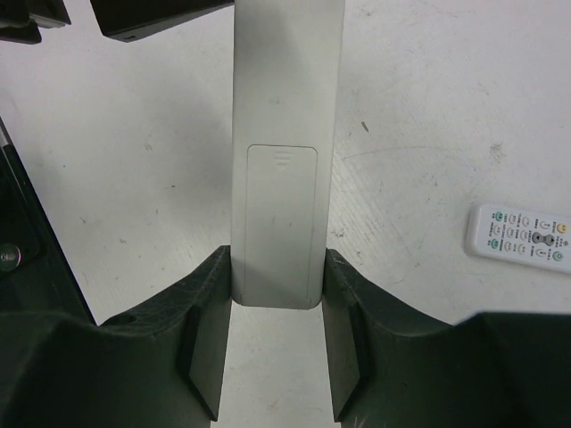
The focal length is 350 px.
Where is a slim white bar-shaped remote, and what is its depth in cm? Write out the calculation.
Location: (286, 39)
Opposite edges: (233, 152), (332, 154)
Apparent span = √((332 - 233)² + (154 - 152)²) = 99 px
Physical span ≈ 3.4 cm
Distance = focal length · physical span / apparent span = 350 · 3.4 / 99 = 12.0 cm
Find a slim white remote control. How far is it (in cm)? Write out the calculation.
Location: (506, 234)
Opposite edges: (517, 262), (526, 211)
Apparent span = √((526 - 517)² + (262 - 211)²) = 52 px
Physical span ≈ 4.7 cm
Distance = focal length · physical span / apparent span = 350 · 4.7 / 52 = 31.6 cm
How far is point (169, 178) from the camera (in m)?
0.37
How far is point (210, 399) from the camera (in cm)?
9.2
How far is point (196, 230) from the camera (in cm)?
36.4
